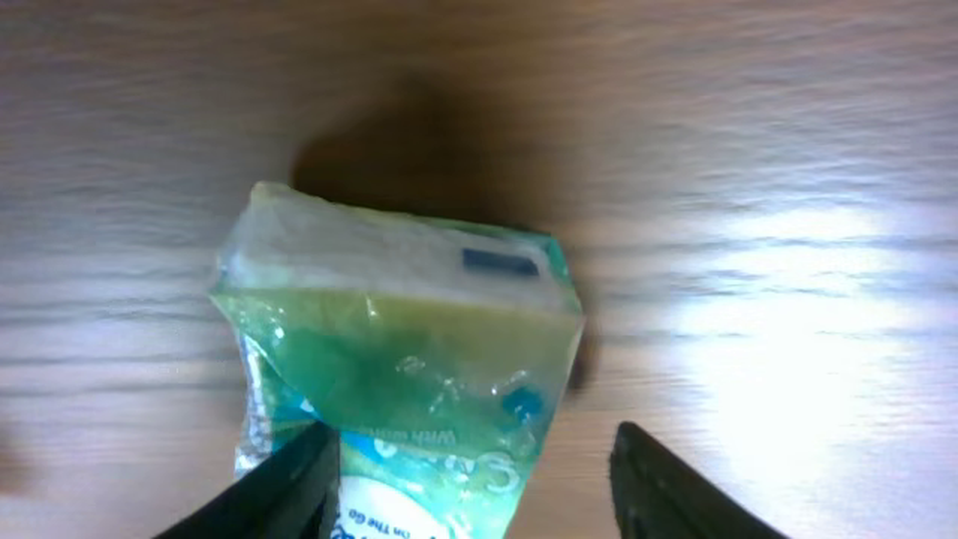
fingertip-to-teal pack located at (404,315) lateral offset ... 11 millimeters left
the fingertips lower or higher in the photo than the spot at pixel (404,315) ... lower
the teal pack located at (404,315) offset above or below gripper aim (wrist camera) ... 32 millimeters up
